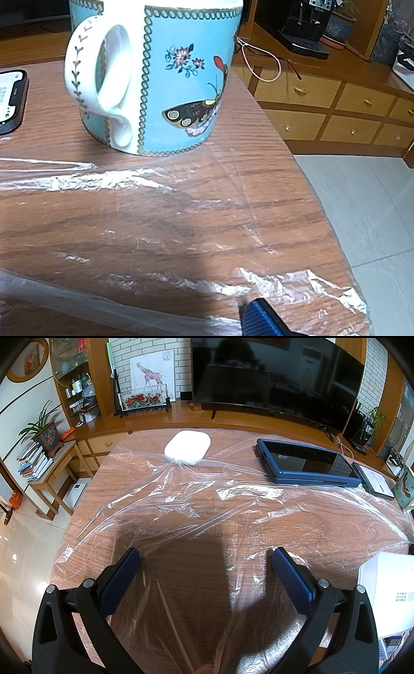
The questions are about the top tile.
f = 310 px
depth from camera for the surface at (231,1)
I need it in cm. 14.2 centimetres
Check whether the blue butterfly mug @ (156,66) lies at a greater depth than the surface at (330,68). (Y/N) N
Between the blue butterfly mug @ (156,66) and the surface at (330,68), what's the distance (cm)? 131.5 centimetres
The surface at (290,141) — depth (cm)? 146.2 centimetres
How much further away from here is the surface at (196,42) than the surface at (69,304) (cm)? 2.5 centimetres
